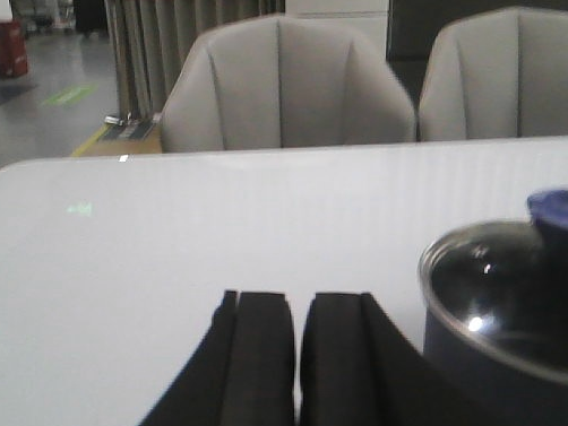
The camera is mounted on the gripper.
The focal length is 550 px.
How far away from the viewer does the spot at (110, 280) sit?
52.3 cm

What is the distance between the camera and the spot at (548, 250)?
30.8 cm

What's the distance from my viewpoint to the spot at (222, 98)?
109.4 cm

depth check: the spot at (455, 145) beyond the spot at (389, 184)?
yes

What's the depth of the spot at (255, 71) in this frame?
111.7 cm

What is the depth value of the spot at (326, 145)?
113.4 cm

